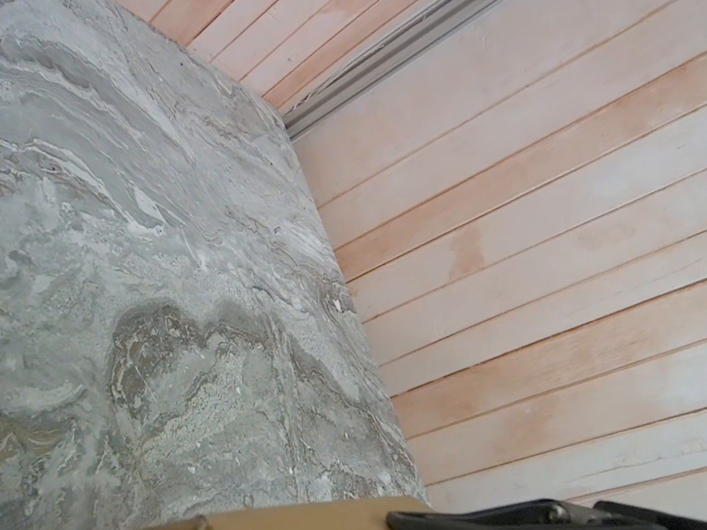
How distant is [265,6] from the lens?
616mm

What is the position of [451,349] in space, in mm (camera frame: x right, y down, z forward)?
(137, 119, 793)

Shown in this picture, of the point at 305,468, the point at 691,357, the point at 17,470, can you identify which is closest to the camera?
the point at 17,470

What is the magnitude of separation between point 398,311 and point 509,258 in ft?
0.56

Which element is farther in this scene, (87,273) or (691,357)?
(691,357)

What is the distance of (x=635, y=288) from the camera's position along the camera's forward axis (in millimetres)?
732

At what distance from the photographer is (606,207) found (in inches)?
29.25

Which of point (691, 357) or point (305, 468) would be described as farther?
point (691, 357)

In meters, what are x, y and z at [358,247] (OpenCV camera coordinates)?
(0.001, -0.023, 0.834)

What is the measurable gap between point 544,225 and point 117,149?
1.890 ft

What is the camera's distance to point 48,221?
298mm

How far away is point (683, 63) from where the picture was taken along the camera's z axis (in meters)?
0.72

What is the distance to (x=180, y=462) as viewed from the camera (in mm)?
318

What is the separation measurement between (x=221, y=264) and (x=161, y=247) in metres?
0.08

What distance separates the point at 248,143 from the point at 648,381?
0.58 metres

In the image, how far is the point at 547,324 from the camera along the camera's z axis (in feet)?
2.49

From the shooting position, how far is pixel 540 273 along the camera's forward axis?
76.3 centimetres

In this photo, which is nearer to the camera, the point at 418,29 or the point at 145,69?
the point at 145,69

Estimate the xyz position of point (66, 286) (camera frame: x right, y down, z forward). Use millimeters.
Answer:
(-175, 12, 290)

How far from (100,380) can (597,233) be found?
2.161 feet

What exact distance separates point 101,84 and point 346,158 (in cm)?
47.3

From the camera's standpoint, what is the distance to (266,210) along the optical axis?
611 mm

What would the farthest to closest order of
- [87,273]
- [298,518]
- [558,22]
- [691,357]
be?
[558,22] > [691,357] > [87,273] > [298,518]
